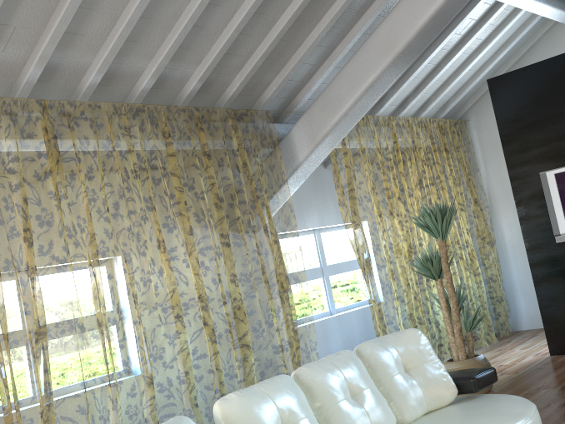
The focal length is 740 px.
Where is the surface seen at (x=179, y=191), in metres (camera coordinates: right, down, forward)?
(-2.00, -0.41, 14.65)

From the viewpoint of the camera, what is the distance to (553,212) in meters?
6.39

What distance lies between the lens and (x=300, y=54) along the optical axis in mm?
5887

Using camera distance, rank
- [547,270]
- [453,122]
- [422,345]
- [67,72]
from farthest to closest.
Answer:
1. [453,122]
2. [547,270]
3. [67,72]
4. [422,345]

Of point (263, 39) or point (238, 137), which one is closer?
point (263, 39)

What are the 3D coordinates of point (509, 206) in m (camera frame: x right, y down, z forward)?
(2.66, -0.07, 8.49)

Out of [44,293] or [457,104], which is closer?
[457,104]

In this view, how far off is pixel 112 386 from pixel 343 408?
6445 millimetres

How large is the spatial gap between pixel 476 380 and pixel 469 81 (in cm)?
508

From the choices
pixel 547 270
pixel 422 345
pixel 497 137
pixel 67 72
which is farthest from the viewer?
pixel 497 137

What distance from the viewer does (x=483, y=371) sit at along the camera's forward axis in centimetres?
385

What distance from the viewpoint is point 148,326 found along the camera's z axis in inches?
382

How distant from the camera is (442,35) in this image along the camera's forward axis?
691 cm

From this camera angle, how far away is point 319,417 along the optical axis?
10.5ft

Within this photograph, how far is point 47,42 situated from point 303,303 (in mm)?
7080

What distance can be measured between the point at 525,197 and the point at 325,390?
4.03 metres

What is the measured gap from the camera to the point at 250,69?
18.7 ft

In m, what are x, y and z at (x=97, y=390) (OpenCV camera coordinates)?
(-2.12, 2.05, 8.82)

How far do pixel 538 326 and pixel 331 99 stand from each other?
4.13 metres

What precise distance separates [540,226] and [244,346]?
8068mm

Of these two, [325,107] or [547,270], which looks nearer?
[325,107]

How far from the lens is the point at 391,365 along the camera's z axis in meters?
3.64

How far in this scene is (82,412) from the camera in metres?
9.01
